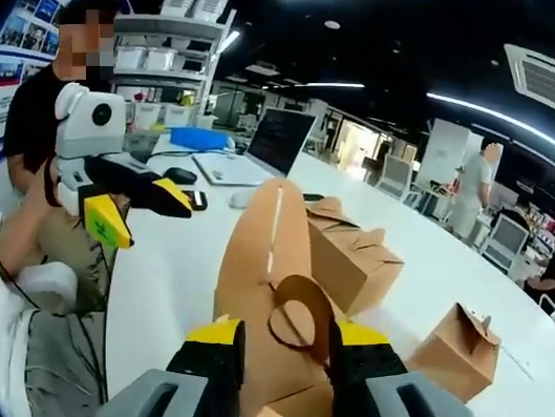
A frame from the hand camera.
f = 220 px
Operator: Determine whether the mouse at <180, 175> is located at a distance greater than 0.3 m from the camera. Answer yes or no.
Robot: Yes
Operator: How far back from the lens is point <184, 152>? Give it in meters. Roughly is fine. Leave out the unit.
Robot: 0.9
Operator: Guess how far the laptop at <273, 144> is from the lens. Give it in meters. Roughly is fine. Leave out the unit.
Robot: 0.8
